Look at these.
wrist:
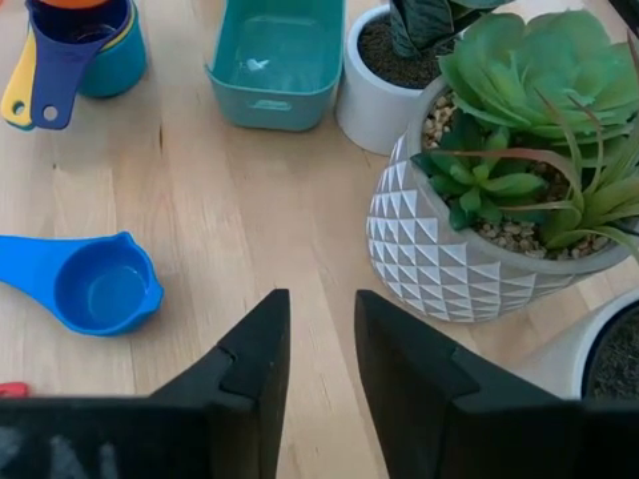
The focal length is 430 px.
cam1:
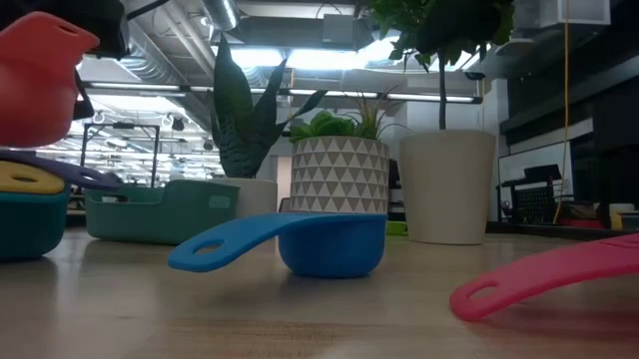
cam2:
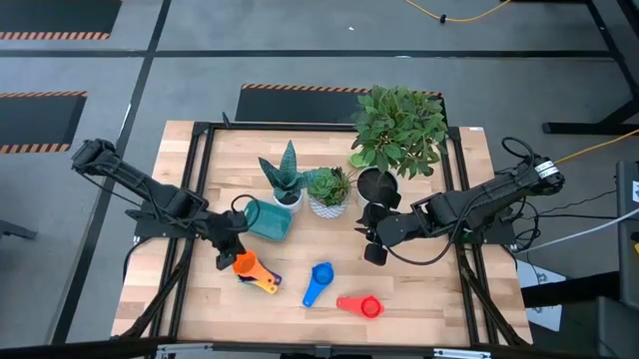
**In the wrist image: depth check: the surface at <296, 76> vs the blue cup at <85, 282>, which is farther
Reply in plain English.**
The farther one is the surface at <296, 76>.

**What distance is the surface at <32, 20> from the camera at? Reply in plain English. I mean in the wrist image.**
I'd estimate 300 millimeters.

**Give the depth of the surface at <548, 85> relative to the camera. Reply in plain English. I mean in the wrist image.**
Its depth is about 205 millimeters.

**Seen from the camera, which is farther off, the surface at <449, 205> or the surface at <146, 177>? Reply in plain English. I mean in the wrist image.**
That's the surface at <146, 177>.

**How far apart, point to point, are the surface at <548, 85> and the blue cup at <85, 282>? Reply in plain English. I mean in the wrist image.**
roughly 298 millimeters

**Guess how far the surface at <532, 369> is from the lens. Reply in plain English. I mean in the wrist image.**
Looks like 219 millimeters.

